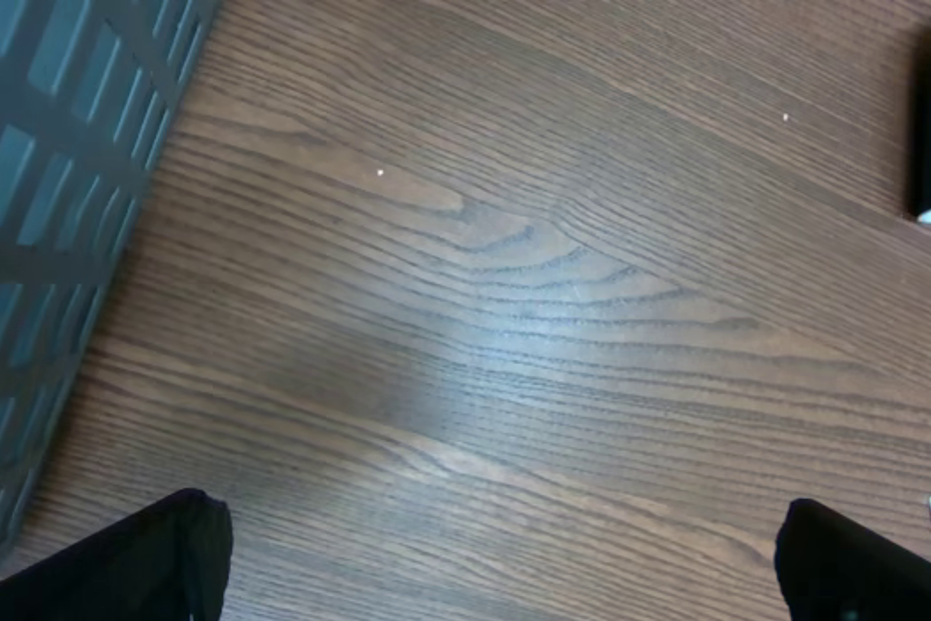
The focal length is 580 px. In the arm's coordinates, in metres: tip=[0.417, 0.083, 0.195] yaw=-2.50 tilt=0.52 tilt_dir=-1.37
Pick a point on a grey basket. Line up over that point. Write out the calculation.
Grey basket: pixel (61, 73)
Going straight down, the gripper lands at: (401, 390)
Error right in the picture ≈ -0.093 m
Error up in the picture ≈ 0.093 m
Picture right, in the arm's axes = (cos(yaw), sin(yaw)) = (cos(-2.50), sin(-2.50)) = (-0.801, -0.598)
Picture up, in the arm's axes = (-sin(yaw), cos(yaw)) = (0.598, -0.801)
Move = error right * picture right + error up * picture up = -0.093 * (-0.801, -0.598) + 0.093 * (0.598, -0.801) = (0.130, -0.019) m
Goal = tip + move = (0.417, 0.083) + (0.130, -0.019) = (0.547, 0.064) m
Length of the move = sqrt(0.130^2 + (-0.019)^2) = 0.131 m
Lined up before the move (within 0.02 m)? 0.131 >= 0.02, so no
